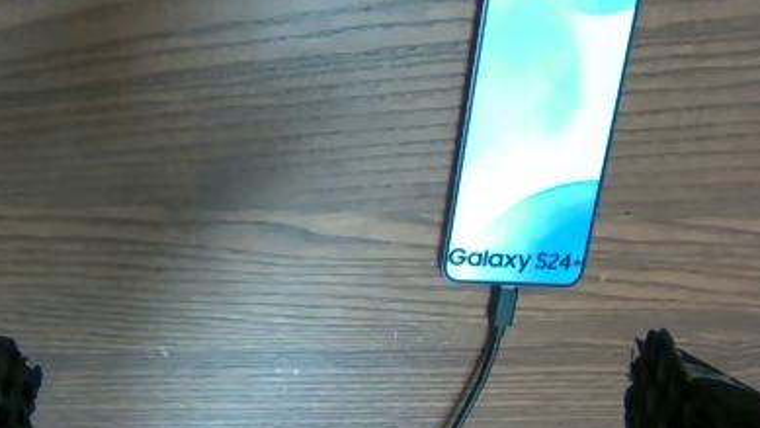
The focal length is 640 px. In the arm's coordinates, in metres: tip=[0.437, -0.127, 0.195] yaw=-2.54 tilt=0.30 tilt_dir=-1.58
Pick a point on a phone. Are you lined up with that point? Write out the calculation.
Phone: at (551, 53)
Going straight down, the gripper lands at: (258, 133)
Offset right in the picture ≈ 0.134 m
Offset up in the picture ≈ 0.036 m
Picture right, in the arm's axes = (cos(yaw), sin(yaw)) = (cos(-2.54), sin(-2.54)) = (-0.824, -0.566)
Picture up, in the arm's axes = (-sin(yaw), cos(yaw)) = (0.566, -0.824)
Move = offset right × picture right + offset up × picture up = 0.134 × (-0.824, -0.566) + 0.036 × (0.566, -0.824) = (-0.090, -0.106) m
Target = tip + move = (0.437, -0.127) + (-0.090, -0.106) = (0.347, -0.233) m
Length of the move = √((-0.090)² + (-0.106)²) = 0.139 m
Lined up (within 0.02 m)? 0.139 ≥ 0.02, so no
